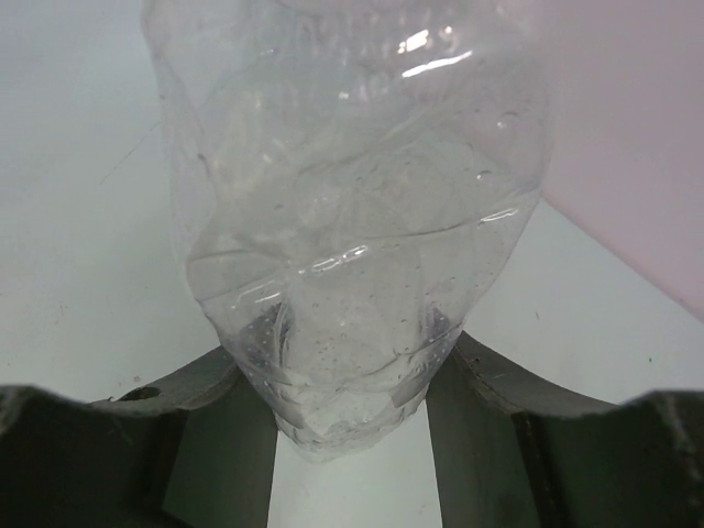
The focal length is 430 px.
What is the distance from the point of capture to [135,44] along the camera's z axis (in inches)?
16.74

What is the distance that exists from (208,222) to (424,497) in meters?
0.271

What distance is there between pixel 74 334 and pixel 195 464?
0.924ft

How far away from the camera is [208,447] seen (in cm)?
6.8

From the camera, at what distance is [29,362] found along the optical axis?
0.892ft

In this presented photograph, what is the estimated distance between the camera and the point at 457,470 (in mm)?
91

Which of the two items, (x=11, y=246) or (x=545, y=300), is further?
(x=545, y=300)

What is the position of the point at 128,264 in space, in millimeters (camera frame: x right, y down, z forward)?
(-174, -2, 324)

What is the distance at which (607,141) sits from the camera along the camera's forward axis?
1.596 ft

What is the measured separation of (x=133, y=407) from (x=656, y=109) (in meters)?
0.547

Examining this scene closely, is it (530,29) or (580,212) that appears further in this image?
(580,212)

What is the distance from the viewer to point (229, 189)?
34.1 cm

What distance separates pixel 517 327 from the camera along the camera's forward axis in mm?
445

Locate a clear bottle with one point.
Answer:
[352, 220]

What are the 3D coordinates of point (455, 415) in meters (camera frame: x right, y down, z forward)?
(0.021, 0.032, 0.092)

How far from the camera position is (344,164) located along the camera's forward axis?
1.166ft

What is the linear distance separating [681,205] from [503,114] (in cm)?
24.1

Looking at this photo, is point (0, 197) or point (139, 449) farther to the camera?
point (0, 197)
